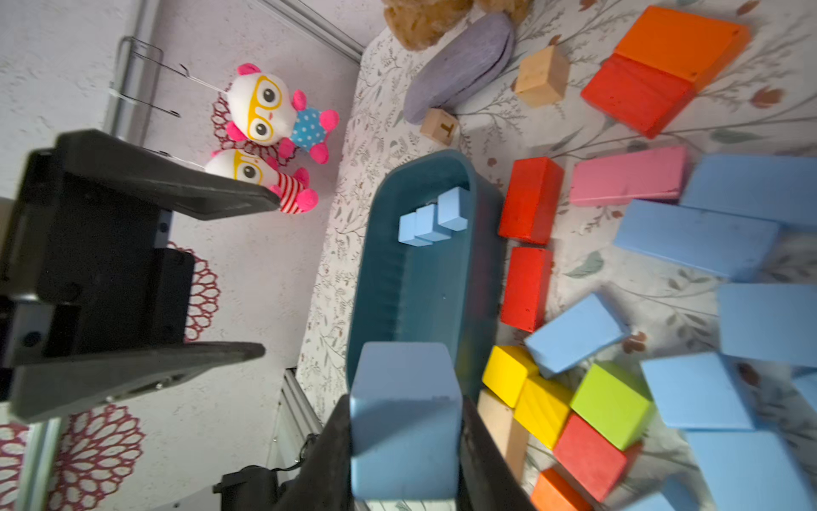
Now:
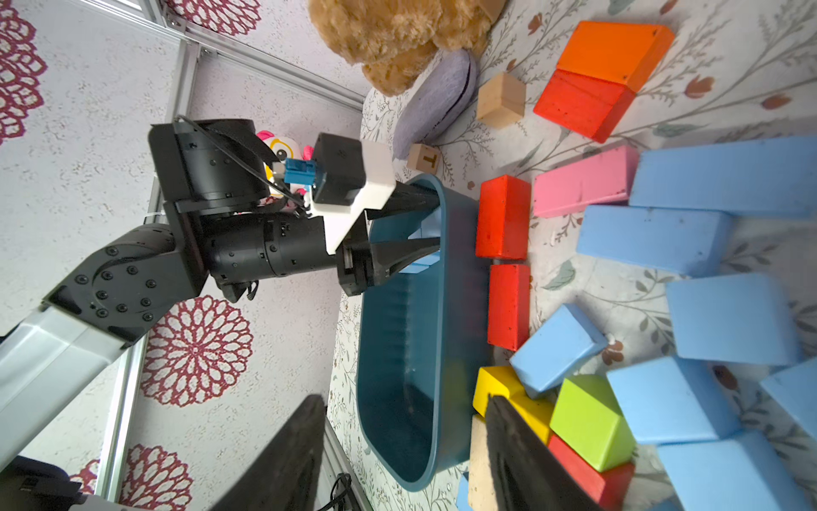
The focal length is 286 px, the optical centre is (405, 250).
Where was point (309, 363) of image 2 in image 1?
[280, 323]
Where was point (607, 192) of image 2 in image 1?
[657, 189]
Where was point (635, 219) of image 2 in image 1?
[685, 219]
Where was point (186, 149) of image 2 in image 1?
moved
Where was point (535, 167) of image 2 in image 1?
[571, 153]
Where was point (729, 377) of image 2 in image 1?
[752, 374]
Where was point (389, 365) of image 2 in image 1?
[382, 334]
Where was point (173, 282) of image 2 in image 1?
moved
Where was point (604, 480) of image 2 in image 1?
[625, 457]
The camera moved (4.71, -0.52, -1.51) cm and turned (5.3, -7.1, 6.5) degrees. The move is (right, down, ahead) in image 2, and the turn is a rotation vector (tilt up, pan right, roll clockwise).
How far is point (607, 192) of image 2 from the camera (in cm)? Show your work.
Same point in image 1: (657, 189)
Lens distortion: small
Without the rotation = (657, 189) rotated by (-5.3, 7.1, -6.5) degrees = (713, 177)
Parallax in x = 713 - 607 = 106 px
Pixels from centre = 713 - 405 = 308 px
Depth = (focal length × move right - pixels from centre × move ahead) / parallax = (286 × 4.71 - 308 × (-1.51)) / 106 = (1347.06 - (-465.08)) / 106 = 1812.14 / 106 = 17.1 cm
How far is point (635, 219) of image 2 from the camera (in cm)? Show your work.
Same point in image 1: (685, 219)
Lens distortion: small
Without the rotation = (685, 219) rotated by (-5.3, 7.1, -6.5) degrees = (755, 205)
Parallax in x = 755 - 635 = 120 px
Pixels from centre = 755 - 405 = 350 px
Depth = (focal length × move right - pixels from centre × move ahead) / parallax = (286 × 4.71 - 350 × (-1.51)) / 120 = (1347.06 - (-528.5)) / 120 = 1875.56 / 120 = 15.6 cm
